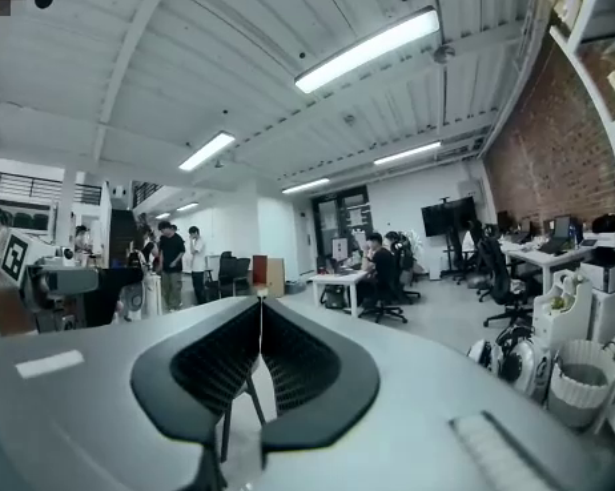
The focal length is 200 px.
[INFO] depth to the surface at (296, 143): 3.13 m
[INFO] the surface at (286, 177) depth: 4.86 m
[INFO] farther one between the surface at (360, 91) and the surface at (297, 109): the surface at (297, 109)
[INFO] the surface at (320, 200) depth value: 5.64 m
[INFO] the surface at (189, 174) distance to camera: 3.73 m
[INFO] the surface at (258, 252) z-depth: 4.51 m
